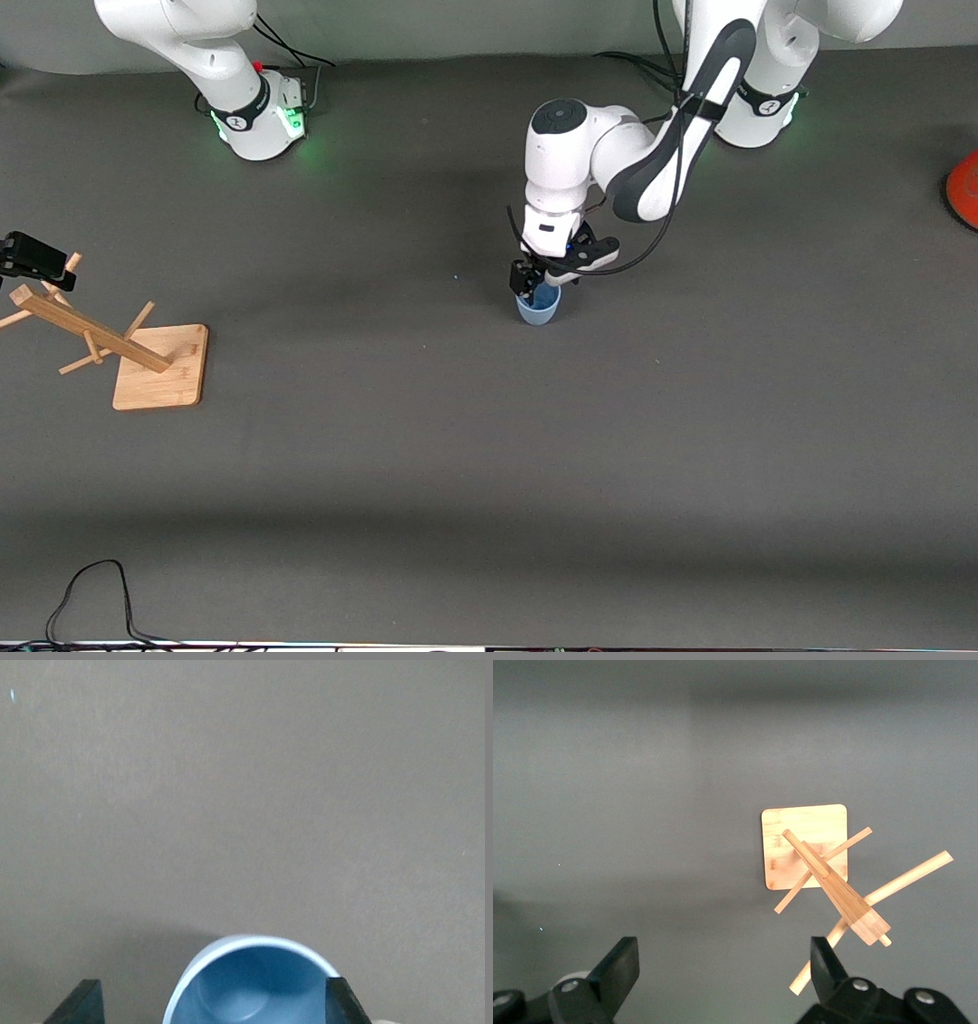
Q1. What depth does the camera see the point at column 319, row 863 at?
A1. Maybe 26.8 cm.

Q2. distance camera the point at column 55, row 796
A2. Roughly 25.2 cm.

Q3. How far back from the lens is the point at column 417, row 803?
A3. I'd say 28.4 cm.

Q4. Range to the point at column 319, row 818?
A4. 27.3 cm from the camera.

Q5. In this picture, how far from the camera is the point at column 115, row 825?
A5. I'd say 25.4 cm.

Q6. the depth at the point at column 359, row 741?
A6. Approximately 28.6 cm.

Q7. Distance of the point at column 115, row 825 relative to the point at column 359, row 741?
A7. approx 18.5 cm

